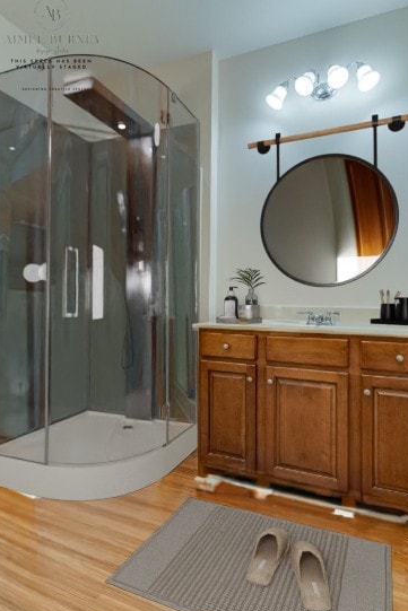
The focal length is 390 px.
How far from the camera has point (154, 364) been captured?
2.32 metres

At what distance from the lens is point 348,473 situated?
5.88 feet

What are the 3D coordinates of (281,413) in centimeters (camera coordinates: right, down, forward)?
(39, 54, 193)

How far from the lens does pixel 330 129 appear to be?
2248 mm

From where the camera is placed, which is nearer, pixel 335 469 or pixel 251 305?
pixel 335 469

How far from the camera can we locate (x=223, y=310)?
2683 millimetres

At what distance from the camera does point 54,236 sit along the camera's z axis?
7.40 ft

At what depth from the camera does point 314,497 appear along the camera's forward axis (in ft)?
6.36

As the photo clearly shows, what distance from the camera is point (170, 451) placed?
2211mm

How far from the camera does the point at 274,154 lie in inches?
96.9

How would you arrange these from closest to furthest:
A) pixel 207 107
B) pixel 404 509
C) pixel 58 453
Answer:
pixel 404 509, pixel 58 453, pixel 207 107

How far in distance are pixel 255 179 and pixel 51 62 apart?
1.34 meters

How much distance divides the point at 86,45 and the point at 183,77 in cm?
68

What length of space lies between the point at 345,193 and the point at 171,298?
1227mm

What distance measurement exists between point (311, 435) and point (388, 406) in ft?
1.24

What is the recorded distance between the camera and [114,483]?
192 centimetres

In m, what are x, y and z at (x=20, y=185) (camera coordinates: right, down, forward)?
(-1.07, -0.70, 2.23)

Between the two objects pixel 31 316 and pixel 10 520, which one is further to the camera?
pixel 31 316

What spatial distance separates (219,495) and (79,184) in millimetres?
1917

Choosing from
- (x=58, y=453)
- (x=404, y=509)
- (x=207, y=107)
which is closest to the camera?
(x=404, y=509)

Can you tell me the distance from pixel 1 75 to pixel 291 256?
1.96 meters

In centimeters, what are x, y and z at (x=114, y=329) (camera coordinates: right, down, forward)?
(-52, 14, 225)
